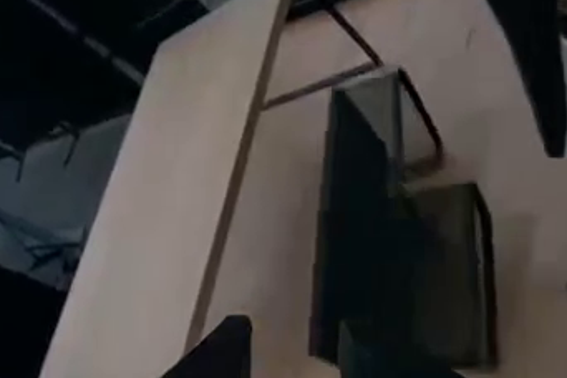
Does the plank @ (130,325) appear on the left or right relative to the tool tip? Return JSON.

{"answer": "left"}

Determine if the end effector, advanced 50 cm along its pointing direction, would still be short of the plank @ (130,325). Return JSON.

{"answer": false}

